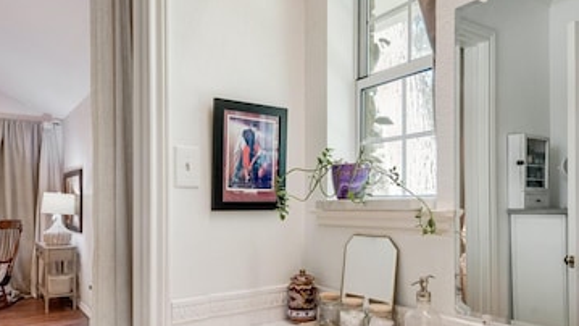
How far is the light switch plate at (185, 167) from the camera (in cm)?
140.1
